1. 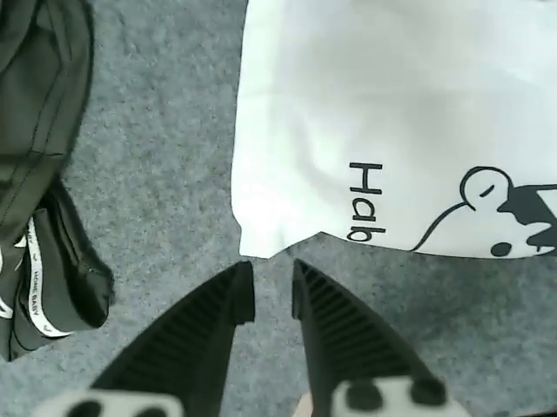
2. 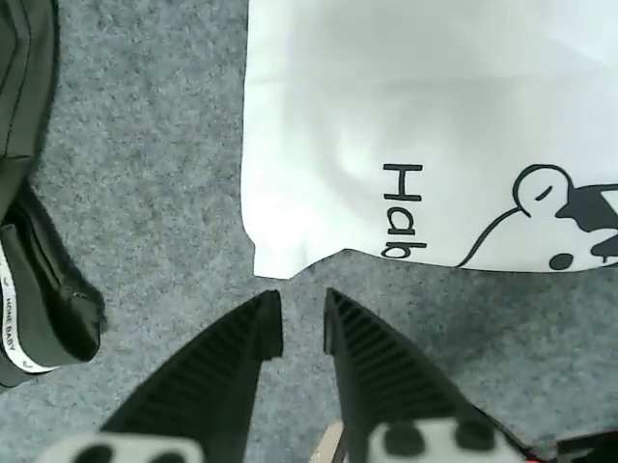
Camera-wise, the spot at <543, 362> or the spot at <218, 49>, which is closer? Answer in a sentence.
Weighing the spot at <543, 362> against the spot at <218, 49> for camera distance, the nearer is the spot at <218, 49>.

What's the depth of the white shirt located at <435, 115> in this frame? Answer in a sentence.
The white shirt located at <435, 115> lies at roughly 19.8 cm from the camera.

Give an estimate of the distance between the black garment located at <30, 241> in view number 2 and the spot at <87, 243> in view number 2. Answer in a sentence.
As the crow flies, the black garment located at <30, 241> in view number 2 to the spot at <87, 243> in view number 2 is 2.5 cm.

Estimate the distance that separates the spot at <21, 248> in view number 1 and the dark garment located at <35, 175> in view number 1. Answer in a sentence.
A straight line from the spot at <21, 248> in view number 1 to the dark garment located at <35, 175> in view number 1 would be 4.8 cm long.

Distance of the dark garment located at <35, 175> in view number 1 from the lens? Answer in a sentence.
The depth of the dark garment located at <35, 175> in view number 1 is 21.7 cm.

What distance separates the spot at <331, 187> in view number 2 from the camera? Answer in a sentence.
The depth of the spot at <331, 187> in view number 2 is 20.9 cm.

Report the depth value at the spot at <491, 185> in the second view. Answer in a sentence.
Along the camera's viewing axis, the spot at <491, 185> in the second view is 20.9 cm out.

